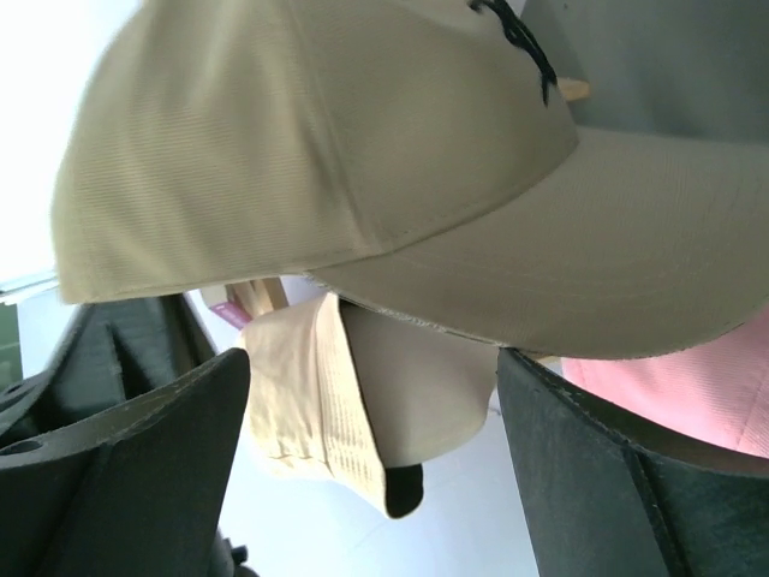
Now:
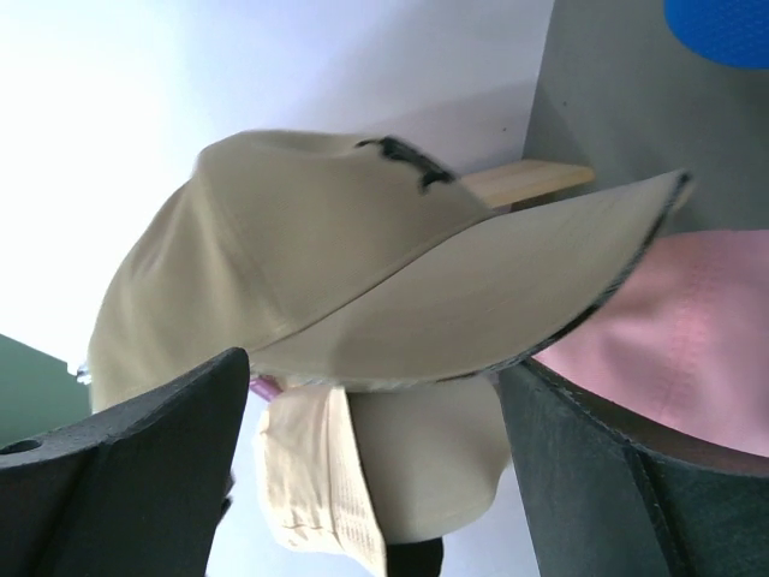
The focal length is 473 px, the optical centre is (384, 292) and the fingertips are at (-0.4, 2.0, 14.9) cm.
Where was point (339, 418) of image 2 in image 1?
[331, 347]
